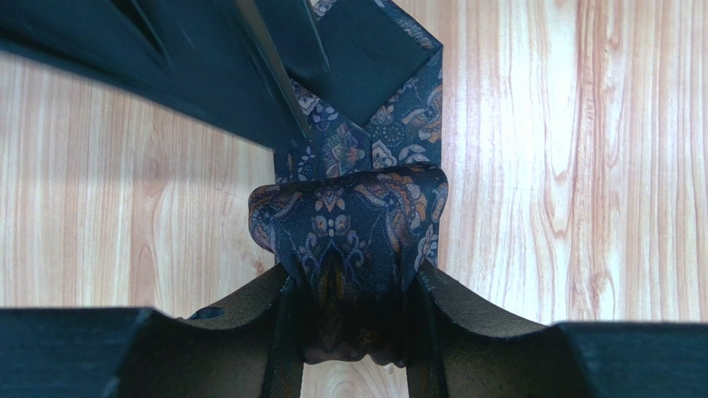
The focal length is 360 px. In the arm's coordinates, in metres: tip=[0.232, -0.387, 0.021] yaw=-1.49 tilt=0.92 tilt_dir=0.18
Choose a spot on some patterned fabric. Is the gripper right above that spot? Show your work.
Patterned fabric: at (345, 227)
Going straight down, the gripper lands at: (357, 248)
Offset right in the picture ≈ 0.003 m
Offset up in the picture ≈ 0.010 m
Picture right, in the arm's axes = (cos(yaw), sin(yaw)) = (cos(-1.49), sin(-1.49)) = (0.081, -0.997)
Picture up, in the arm's axes = (-sin(yaw), cos(yaw)) = (0.997, 0.081)
Move = offset right · picture right + offset up · picture up = 0.003 · (0.081, -0.997) + 0.010 · (0.997, 0.081) = (0.010, -0.002) m
Target = tip + move = (0.232, -0.387) + (0.010, -0.002) = (0.242, -0.389) m
Length of the move = √(0.010² + (-0.002)²) = 0.010 m
Lined up (within 0.02 m)? 0.010 < 0.02, so yes
